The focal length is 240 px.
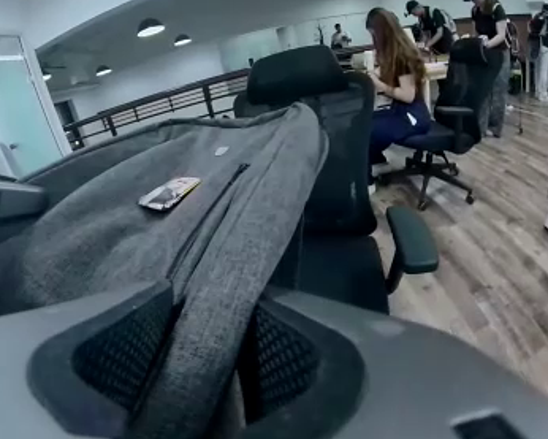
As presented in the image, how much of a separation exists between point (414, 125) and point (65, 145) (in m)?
3.730

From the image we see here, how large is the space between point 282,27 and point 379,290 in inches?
214.26

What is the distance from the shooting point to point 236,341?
4.01 inches

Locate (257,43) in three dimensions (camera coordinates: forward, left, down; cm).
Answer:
(428.5, 15.5, -369.9)

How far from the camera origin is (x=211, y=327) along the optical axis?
0.102 metres

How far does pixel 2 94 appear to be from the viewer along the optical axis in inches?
48.49

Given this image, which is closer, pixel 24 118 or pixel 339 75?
pixel 339 75

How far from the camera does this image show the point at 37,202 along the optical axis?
0.150 metres

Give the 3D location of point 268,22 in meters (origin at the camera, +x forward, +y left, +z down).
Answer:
(4.074, -0.133, -4.068)

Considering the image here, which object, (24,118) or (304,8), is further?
(304,8)

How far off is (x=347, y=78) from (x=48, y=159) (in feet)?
10.725

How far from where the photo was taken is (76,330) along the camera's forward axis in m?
0.056

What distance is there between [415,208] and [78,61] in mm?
6306

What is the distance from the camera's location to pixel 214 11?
371.5cm

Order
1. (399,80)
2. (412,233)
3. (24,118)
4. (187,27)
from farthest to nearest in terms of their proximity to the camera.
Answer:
(187,27), (24,118), (399,80), (412,233)

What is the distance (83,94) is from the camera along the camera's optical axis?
154.69 inches

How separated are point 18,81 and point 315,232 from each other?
3.412 meters

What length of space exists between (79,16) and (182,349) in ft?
11.115

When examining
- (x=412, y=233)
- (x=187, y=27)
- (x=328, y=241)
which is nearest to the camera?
(x=412, y=233)

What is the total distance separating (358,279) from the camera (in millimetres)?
743

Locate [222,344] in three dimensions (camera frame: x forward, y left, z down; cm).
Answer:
(9.9, 1.9, 5.4)

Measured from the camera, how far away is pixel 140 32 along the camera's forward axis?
9.130 ft

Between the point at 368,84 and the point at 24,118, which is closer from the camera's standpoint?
the point at 368,84
